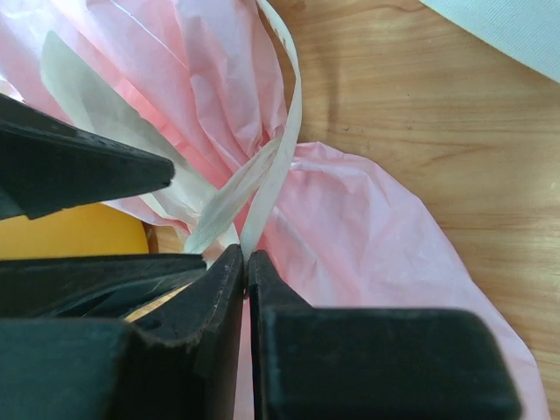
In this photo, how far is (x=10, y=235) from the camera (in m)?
0.21

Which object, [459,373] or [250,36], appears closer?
[459,373]

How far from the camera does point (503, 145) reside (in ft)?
0.51

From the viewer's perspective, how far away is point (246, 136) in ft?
0.55

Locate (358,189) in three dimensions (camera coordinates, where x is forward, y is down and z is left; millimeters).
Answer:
(167, -9, -34)

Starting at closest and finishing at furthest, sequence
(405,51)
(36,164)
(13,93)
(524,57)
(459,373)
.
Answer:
1. (459,373)
2. (36,164)
3. (524,57)
4. (405,51)
5. (13,93)

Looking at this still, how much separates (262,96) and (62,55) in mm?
86

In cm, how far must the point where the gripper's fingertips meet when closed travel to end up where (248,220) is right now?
1.3

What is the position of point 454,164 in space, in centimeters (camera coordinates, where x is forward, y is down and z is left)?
(16.5, -2.0, -7.5)

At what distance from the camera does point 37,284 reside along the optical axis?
82 mm

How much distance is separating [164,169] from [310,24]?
0.11 m

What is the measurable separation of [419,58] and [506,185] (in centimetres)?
6.5

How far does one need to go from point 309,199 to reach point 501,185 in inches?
3.10

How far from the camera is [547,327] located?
0.503 ft

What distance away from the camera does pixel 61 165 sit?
0.11 metres

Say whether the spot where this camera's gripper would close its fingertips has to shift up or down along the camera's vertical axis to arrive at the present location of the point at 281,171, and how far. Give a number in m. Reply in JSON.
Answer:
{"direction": "up", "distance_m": 0.034}

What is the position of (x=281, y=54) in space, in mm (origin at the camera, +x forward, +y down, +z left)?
(191, -80, 0)

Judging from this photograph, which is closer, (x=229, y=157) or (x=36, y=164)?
(x=36, y=164)

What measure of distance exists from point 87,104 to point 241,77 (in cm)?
6.7

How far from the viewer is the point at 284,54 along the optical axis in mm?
191

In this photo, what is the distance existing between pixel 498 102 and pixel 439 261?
68mm

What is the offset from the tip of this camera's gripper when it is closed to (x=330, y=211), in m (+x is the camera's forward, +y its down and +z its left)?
(0.022, -0.017, -0.036)

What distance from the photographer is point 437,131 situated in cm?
16.7

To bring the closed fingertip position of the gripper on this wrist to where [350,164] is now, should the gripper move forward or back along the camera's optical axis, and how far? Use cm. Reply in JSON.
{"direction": "forward", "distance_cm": 2.1}

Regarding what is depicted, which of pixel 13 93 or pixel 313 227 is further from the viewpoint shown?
pixel 13 93

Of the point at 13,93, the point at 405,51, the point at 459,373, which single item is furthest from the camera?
the point at 13,93

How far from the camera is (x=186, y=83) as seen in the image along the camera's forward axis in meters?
0.17
